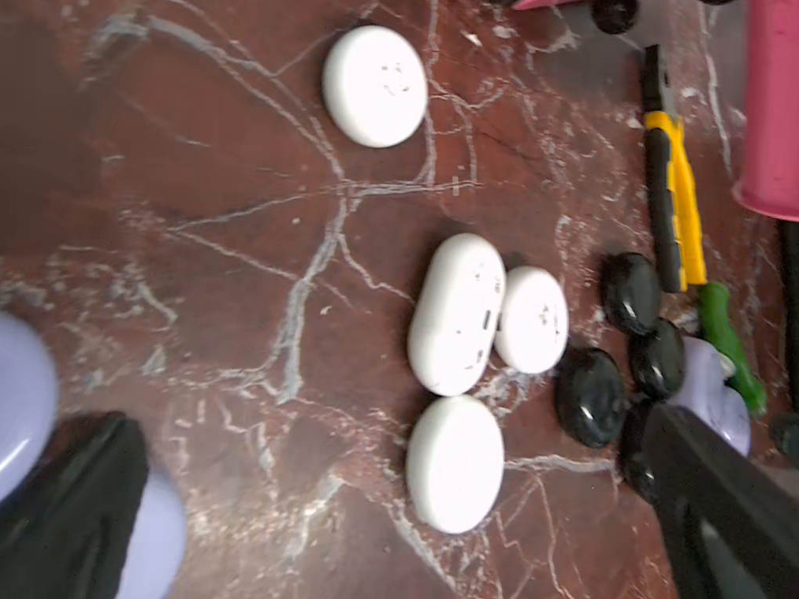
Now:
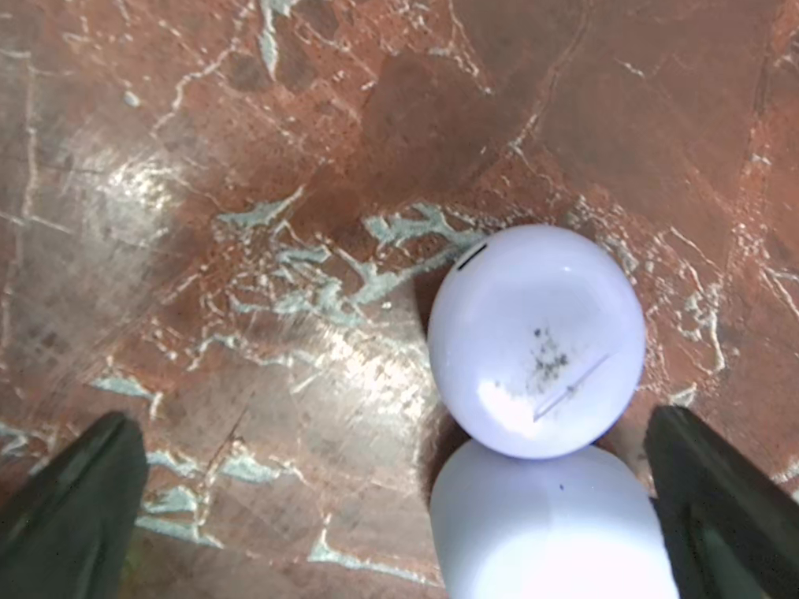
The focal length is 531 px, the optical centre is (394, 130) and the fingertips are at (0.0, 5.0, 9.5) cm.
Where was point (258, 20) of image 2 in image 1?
out of view
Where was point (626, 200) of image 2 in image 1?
[1, 250]
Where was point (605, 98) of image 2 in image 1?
out of view
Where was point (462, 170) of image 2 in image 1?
out of view
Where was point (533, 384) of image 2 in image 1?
out of view
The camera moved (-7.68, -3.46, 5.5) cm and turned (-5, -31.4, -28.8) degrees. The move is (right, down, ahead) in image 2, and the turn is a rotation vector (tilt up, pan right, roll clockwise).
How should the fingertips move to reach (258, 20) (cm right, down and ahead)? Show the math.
In image 1: out of view, so can't triangulate
Depth ≈ 11.7 cm
Right of the camera = (x - centre x) · depth / focal length = (258 - 394) · 11.7 / 531 = -3.0 cm
Down from the camera = (y - centre y) · depth / focal length = (20 - 130) · 11.7 / 531 = -2.4 cm
From the fingertips = (right, down, depth) - fingertips = (-3.0, -2.4, 11.7) - (0.0, 5.0, 9.5) = (-3.0, -7.4, 2.2) cm
Between the fingers? no
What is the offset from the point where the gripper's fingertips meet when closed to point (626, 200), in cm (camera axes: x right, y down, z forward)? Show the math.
In image 1: (1, 250)
Lens distortion: small
With the camera's turn undone = (1, 250) rotated by (5, 31.4, 28.8) degrees = (342, 85)
Shift in x = 342 - 626 = -284 px
Pixels from centre = 342 - 394 = -52 px
Depth = (focal length · move right - pixels from centre · move ahead) / shift = (531 · (-7.68) - (-52) · 5.5) / (-284) = (-4078.08 - (-286)) / (-284) = -3792.08 / (-284) = 13.4 cm
Right of the camera = (x - centre x) · depth / focal length = (626 - 394) · 13.4 / 531 = 5.9 cm
Down from the camera = (y - centre y) · depth / focal length = (200 - 130) · 13.4 / 531 = 1.8 cm
From the fingertips = (right, down, depth) - fingertips = (5.9, 1.8, 13.4) - (0.0, 5.0, 9.5) = (5.9, -3.2, 3.9) cm
Between the fingers? no
